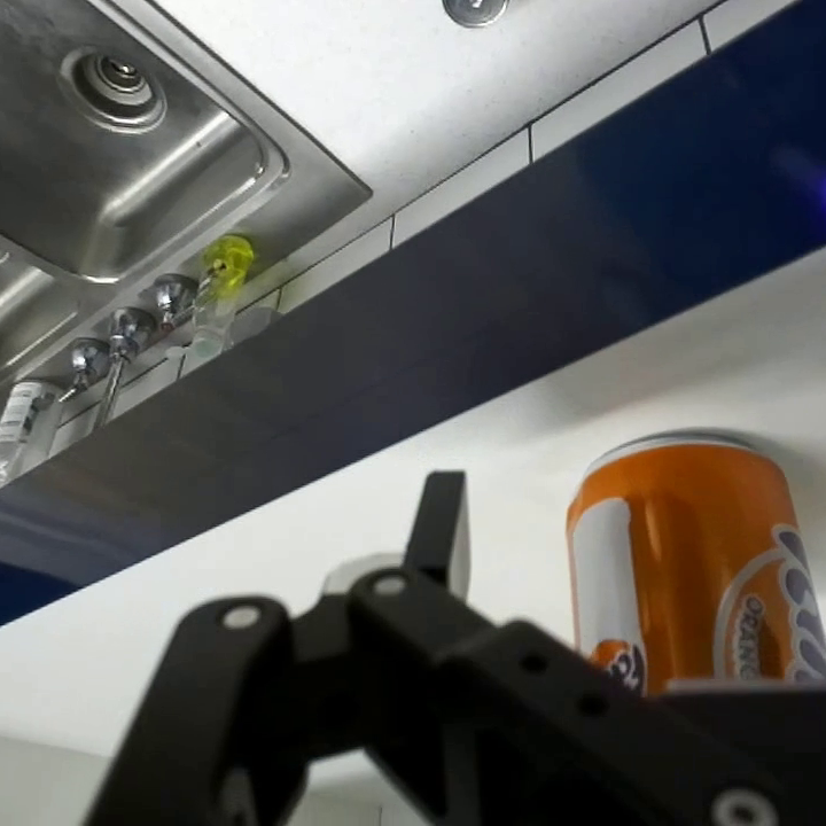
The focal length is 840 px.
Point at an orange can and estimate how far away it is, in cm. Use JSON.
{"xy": [694, 563], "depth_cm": 17.4}
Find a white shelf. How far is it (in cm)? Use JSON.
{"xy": [171, 573], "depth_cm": 25.0}
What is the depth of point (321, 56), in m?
0.817
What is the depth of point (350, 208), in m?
0.966
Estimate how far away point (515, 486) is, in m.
0.215
